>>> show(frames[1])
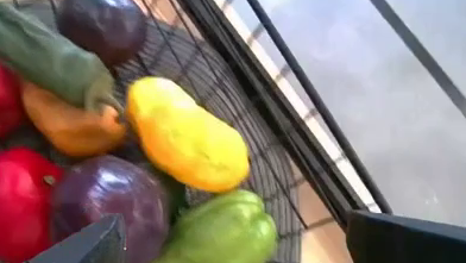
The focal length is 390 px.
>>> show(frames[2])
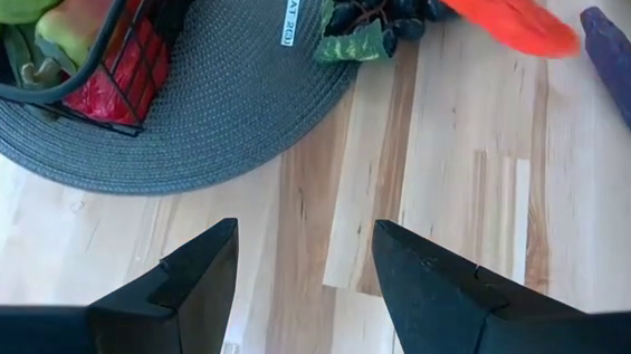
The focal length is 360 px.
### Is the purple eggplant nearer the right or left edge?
right

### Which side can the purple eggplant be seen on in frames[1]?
left

